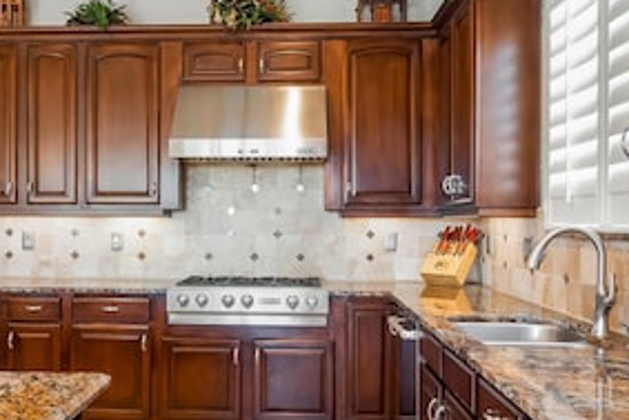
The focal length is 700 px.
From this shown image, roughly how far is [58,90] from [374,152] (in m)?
2.03

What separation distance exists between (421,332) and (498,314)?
329 millimetres

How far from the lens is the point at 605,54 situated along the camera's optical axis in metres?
2.61

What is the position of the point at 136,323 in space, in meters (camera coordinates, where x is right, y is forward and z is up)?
(-1.07, 4.10, -0.68)

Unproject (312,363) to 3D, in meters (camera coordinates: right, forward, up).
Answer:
(-0.02, 4.10, -0.90)

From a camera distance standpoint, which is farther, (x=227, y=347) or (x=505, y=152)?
(x=227, y=347)

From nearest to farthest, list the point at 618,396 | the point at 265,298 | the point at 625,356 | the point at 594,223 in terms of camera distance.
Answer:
the point at 618,396 → the point at 625,356 → the point at 594,223 → the point at 265,298

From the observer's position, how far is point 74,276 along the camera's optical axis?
4.67m

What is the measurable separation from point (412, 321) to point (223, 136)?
1645mm

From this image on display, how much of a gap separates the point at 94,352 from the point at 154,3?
91.9 inches

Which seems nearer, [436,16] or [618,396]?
[618,396]

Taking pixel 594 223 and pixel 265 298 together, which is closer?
pixel 594 223

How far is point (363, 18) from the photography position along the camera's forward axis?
14.8 ft

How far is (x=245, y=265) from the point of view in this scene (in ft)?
15.4

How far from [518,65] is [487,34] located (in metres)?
0.20

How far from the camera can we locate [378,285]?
173 inches

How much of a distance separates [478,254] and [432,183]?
20.1 inches

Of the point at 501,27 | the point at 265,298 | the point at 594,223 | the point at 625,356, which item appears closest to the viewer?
the point at 625,356

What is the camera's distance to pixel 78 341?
4.08 meters

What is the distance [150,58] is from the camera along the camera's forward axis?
4.39m

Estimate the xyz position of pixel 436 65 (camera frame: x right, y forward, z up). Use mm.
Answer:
(716, 4327, 860)

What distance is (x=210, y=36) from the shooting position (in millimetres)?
4398

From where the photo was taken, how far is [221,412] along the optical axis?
4.09 metres
